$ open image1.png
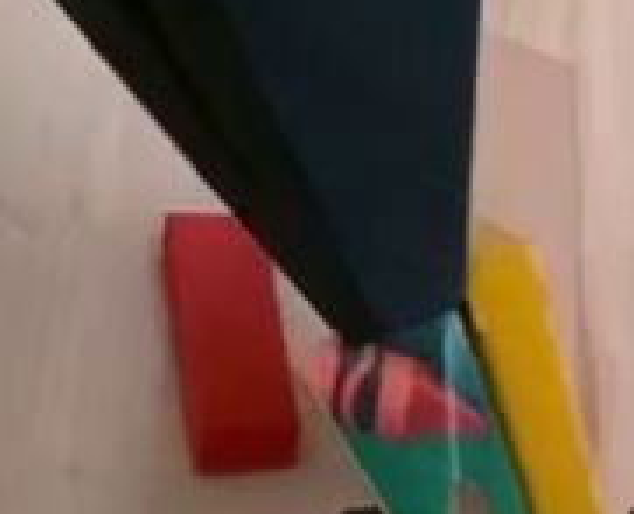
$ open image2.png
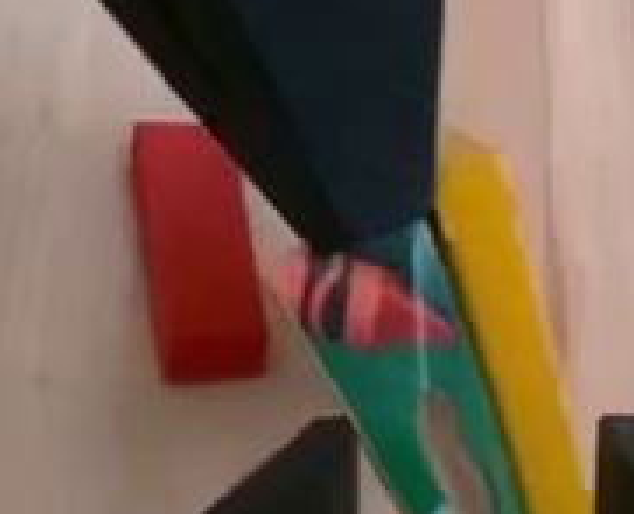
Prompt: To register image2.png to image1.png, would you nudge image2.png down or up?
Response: down

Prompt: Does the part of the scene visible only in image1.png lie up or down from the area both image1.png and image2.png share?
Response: up

